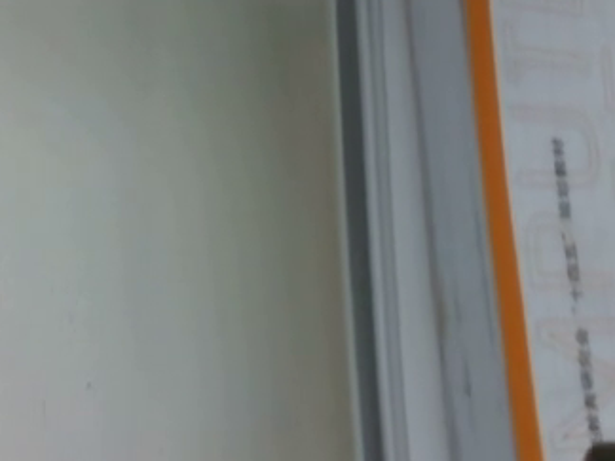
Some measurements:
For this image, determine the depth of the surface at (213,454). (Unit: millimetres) 279 mm
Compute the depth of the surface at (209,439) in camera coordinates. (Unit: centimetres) 28 cm
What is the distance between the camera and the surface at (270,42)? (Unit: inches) 13 in
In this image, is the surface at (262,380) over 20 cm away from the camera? yes
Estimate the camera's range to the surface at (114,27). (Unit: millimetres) 296 mm
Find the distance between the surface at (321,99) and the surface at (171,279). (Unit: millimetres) 76 mm
